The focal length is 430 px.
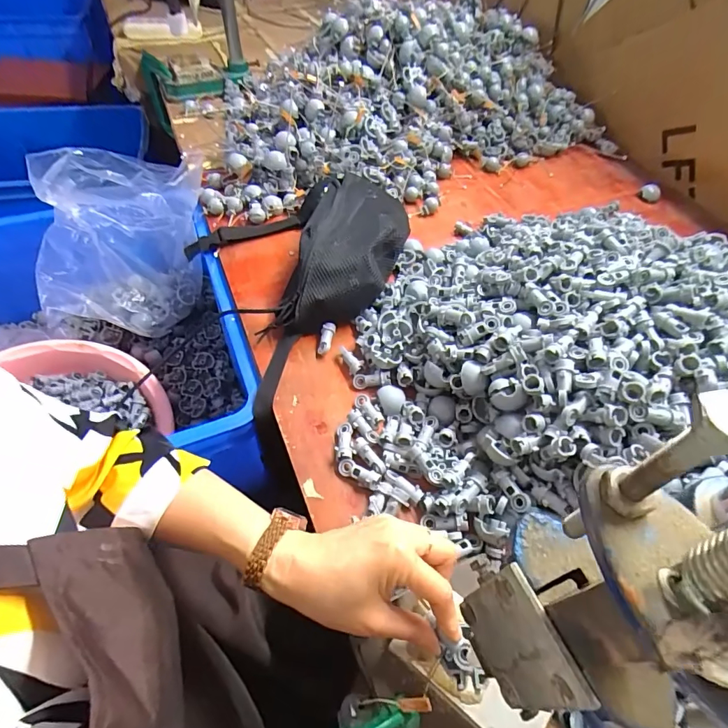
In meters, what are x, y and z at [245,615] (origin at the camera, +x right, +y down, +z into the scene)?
(-0.115, 0.244, 0.421)

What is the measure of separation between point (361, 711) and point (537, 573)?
0.24 meters

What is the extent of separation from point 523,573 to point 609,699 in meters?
0.05

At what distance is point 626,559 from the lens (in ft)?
0.40

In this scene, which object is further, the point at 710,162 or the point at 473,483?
the point at 710,162

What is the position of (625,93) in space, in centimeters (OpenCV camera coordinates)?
(57.4, -59.4, 95.0)

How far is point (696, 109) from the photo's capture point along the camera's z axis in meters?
0.92

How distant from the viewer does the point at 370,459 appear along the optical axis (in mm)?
448

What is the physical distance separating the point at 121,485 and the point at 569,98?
1192 mm

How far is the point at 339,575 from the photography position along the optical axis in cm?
28.3

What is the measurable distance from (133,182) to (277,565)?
0.72 metres

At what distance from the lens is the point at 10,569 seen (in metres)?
0.22

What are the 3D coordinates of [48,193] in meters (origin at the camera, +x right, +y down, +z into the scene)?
(-0.468, -0.252, 0.642)

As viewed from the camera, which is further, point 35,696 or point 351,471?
point 351,471

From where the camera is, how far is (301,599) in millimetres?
289

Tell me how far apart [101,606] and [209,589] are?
0.20 meters

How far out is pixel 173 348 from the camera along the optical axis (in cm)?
82.6

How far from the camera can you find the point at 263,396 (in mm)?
517

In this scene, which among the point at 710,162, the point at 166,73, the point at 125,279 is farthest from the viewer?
the point at 166,73

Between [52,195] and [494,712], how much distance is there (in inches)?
32.18

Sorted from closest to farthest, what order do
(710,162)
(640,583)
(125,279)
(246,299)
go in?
1. (640,583)
2. (246,299)
3. (125,279)
4. (710,162)

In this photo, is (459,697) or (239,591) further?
(239,591)

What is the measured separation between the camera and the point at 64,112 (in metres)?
1.73
